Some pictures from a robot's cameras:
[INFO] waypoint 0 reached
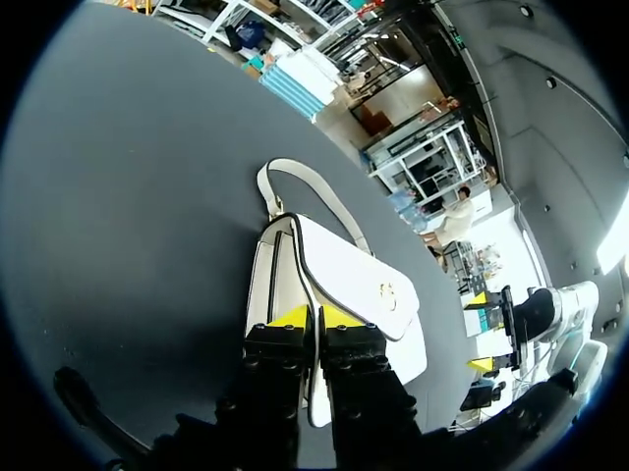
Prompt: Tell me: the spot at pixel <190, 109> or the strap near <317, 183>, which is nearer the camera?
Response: In the depth comparison of the spot at pixel <190, 109> and the strap near <317, 183>, the closer one is the spot at pixel <190, 109>.

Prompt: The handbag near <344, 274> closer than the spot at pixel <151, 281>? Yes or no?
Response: No.

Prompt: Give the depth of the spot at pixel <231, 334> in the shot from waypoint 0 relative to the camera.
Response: The range from the camera to the spot at pixel <231, 334> in the shot from waypoint 0 is 0.122 meters.

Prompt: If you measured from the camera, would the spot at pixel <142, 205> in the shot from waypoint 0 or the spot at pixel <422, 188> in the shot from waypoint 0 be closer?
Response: Comparing how far the spot at pixel <142, 205> in the shot from waypoint 0 and the spot at pixel <422, 188> in the shot from waypoint 0 are from the camera, the nearer is the spot at pixel <142, 205> in the shot from waypoint 0.

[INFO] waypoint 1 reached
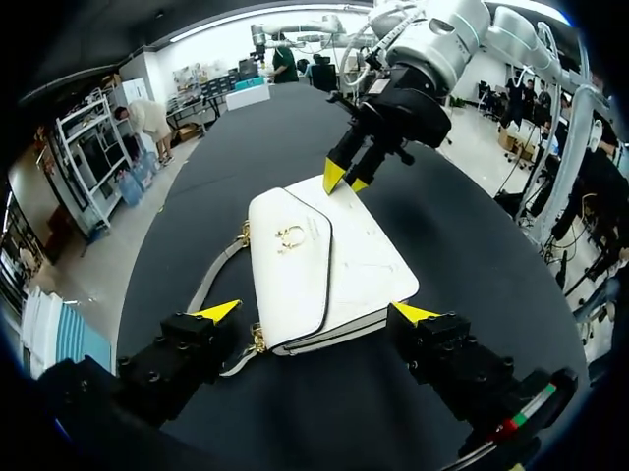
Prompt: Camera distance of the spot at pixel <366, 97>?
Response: As far as I can tell, the spot at pixel <366, 97> is 0.208 meters from the camera.

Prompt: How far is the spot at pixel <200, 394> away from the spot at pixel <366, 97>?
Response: The spot at pixel <366, 97> lies at a distance from the spot at pixel <200, 394> of about 0.392 meters.

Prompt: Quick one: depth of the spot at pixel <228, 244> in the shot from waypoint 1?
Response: The z-distance from the camera to the spot at pixel <228, 244> in the shot from waypoint 1 is 0.298 meters.

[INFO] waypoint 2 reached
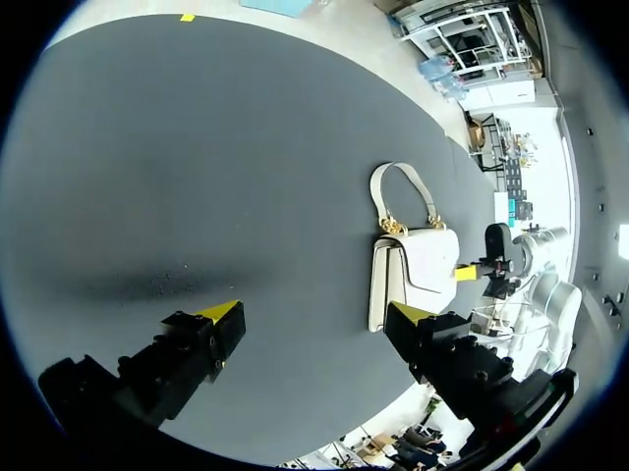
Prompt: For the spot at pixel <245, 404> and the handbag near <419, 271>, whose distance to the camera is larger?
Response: Of the spot at pixel <245, 404> and the handbag near <419, 271>, the one with the larger depth is the handbag near <419, 271>.

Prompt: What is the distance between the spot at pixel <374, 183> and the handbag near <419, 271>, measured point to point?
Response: The direct distance between the spot at pixel <374, 183> and the handbag near <419, 271> works out to 0.130 meters.

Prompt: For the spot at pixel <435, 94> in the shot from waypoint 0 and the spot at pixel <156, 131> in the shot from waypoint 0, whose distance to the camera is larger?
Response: Comparing how far the spot at pixel <435, 94> in the shot from waypoint 0 and the spot at pixel <156, 131> in the shot from waypoint 0 are from the camera, the farther is the spot at pixel <435, 94> in the shot from waypoint 0.

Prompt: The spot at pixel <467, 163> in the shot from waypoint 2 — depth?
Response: From the lens, the spot at pixel <467, 163> in the shot from waypoint 2 is about 0.549 meters away.

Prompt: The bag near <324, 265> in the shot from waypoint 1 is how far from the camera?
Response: The bag near <324, 265> in the shot from waypoint 1 is at a depth of 0.186 meters.

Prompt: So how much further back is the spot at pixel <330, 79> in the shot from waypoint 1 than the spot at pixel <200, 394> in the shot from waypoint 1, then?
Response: From the camera, the spot at pixel <330, 79> in the shot from waypoint 1 is more distant than the spot at pixel <200, 394> in the shot from waypoint 1 by 3.580 meters.

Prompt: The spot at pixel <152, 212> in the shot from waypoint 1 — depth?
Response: Looking through the camera, the spot at pixel <152, 212> in the shot from waypoint 1 is about 1.943 meters away.

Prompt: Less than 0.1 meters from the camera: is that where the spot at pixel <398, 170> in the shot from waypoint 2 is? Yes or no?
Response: No.

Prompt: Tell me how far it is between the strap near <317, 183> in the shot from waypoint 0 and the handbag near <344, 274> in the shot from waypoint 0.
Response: Going straight from the strap near <317, 183> in the shot from waypoint 0 to the handbag near <344, 274> in the shot from waypoint 0 covers 0.155 meters.

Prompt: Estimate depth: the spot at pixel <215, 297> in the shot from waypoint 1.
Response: The spot at pixel <215, 297> in the shot from waypoint 1 sits 0.237 meters from the camera.

